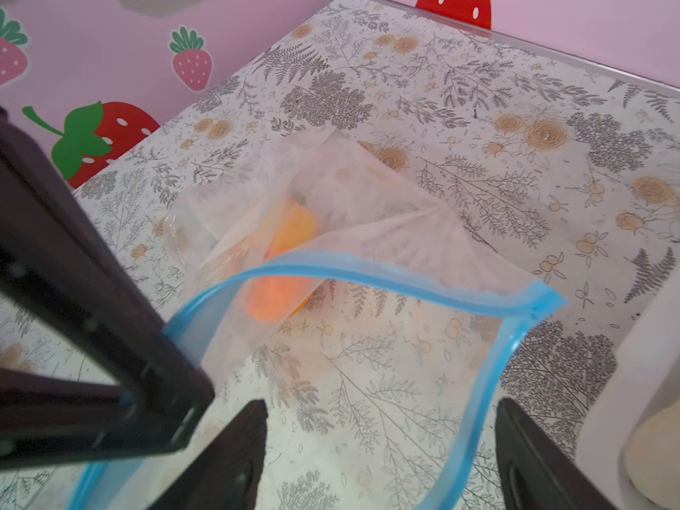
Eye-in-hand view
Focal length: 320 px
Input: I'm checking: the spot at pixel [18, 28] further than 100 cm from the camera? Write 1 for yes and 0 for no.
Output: 0
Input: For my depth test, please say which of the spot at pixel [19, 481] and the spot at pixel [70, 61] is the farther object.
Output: The more distant is the spot at pixel [70, 61].
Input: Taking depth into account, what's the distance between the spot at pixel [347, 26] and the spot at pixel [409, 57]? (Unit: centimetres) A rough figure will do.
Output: My estimate is 16 cm.
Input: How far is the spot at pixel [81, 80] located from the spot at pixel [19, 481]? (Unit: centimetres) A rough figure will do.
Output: It's about 49 cm.
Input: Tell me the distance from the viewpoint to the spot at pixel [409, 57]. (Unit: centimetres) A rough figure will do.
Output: Its depth is about 45 cm.
